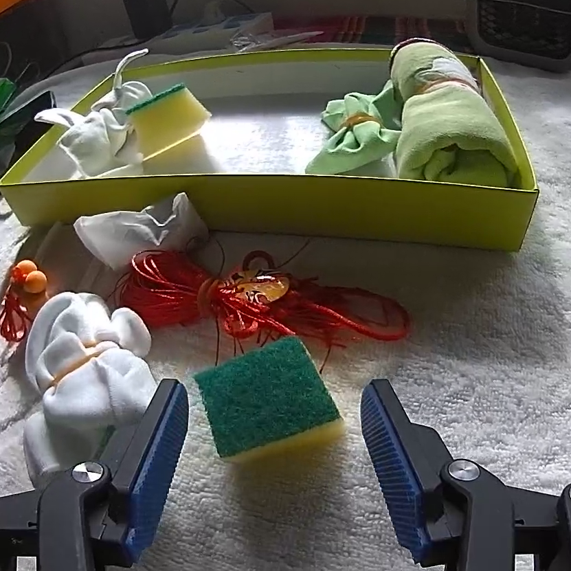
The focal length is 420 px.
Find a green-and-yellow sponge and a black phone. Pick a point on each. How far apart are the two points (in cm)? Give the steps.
Green-and-yellow sponge: at (267, 400), depth ≈ 11.1 cm
Black phone: at (19, 130), depth ≈ 32.8 cm
Gap across the image ≈ 29.2 cm
Depth gap = 32.8 − 11.1 = 21.7 cm
Straight-line distance = √(gap across the image² + depth gap²) = √(29.2² + 21.7²) = 36.4 cm
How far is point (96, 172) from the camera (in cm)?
22.8
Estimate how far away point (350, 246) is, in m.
0.18
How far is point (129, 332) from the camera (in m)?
0.14
